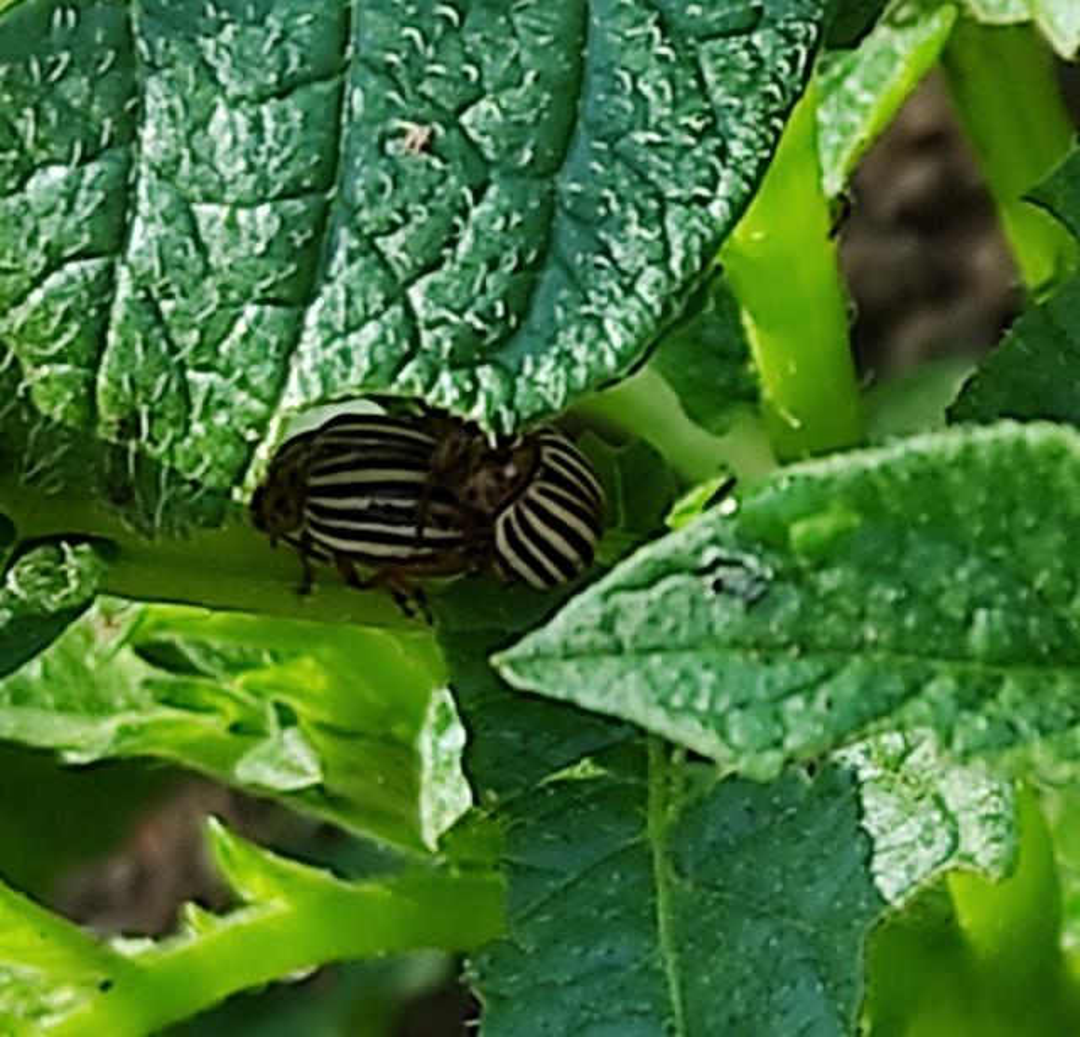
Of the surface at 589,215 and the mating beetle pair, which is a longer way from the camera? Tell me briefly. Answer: Probably the mating beetle pair.
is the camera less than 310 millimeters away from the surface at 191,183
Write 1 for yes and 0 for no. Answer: 1
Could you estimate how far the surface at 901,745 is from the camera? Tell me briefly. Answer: That's 201 millimeters.
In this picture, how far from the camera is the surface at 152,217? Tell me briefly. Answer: 185 millimeters.
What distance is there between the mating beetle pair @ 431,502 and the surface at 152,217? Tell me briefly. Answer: About 36 millimeters apart.
